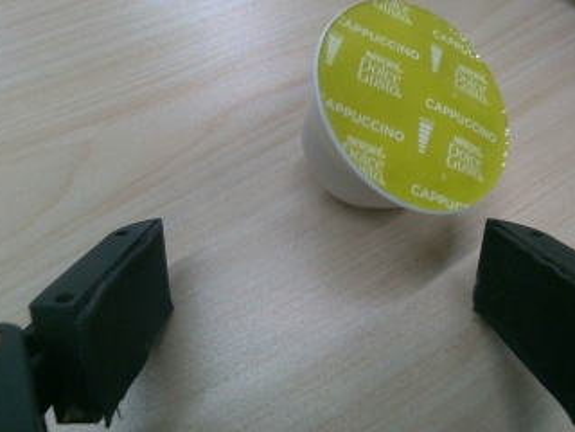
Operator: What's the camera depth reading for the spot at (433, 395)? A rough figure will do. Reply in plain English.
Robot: Along the camera's viewing axis, the spot at (433, 395) is 10 centimeters out.
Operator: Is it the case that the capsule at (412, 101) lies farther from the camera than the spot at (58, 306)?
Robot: yes
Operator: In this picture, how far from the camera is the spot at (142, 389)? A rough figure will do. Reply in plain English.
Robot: The distance from the camera to the spot at (142, 389) is 10 centimeters.
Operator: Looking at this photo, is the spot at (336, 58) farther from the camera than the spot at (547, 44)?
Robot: no
